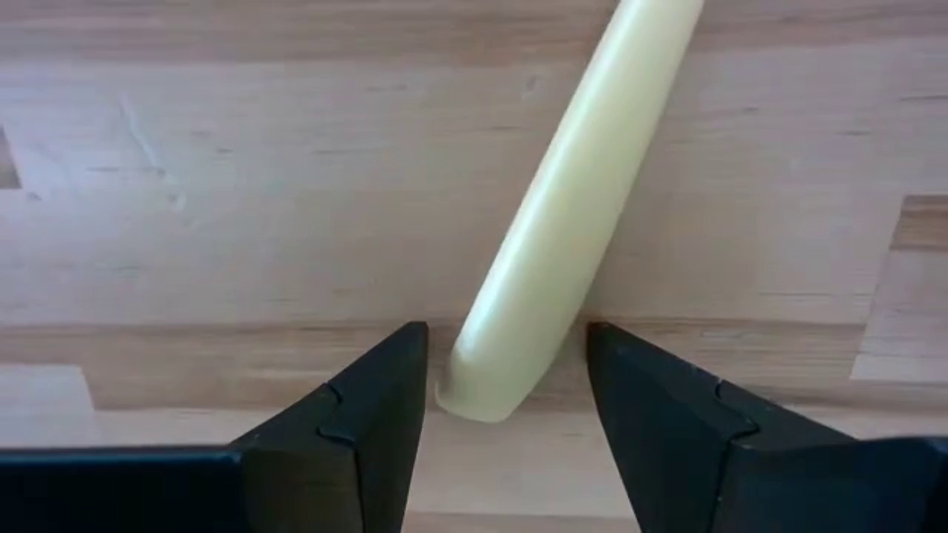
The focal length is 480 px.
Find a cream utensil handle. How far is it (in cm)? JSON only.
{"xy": [571, 222], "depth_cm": 8.9}
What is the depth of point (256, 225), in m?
0.098
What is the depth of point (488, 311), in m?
0.096
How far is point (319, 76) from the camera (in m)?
0.088
